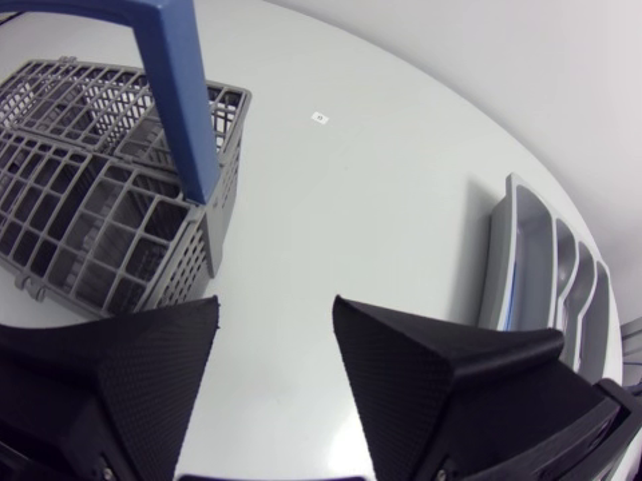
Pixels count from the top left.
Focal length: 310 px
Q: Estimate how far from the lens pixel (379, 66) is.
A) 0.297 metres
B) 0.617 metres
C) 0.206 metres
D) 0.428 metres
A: D
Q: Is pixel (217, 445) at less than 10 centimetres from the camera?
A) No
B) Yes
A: A
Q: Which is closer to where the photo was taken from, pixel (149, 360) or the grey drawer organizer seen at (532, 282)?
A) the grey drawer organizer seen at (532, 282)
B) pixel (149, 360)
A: B
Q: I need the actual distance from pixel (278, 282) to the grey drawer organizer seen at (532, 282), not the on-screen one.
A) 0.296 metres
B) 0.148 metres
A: A
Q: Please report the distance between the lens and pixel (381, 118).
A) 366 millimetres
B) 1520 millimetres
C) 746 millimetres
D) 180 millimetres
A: A
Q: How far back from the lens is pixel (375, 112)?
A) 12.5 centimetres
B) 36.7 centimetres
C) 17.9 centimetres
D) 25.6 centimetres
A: B
